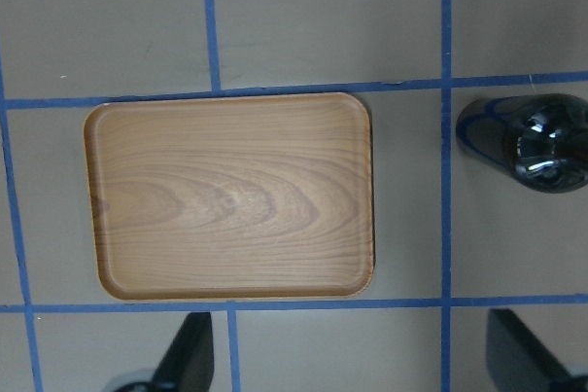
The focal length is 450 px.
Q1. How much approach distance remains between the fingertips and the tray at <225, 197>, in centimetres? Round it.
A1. 34

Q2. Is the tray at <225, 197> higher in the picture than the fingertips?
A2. yes

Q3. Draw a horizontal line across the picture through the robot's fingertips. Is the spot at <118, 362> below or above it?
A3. below

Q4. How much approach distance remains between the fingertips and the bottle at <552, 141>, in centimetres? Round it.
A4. 15

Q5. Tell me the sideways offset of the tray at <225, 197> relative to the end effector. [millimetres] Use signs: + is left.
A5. 108

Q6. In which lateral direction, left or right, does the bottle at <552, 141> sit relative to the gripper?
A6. right

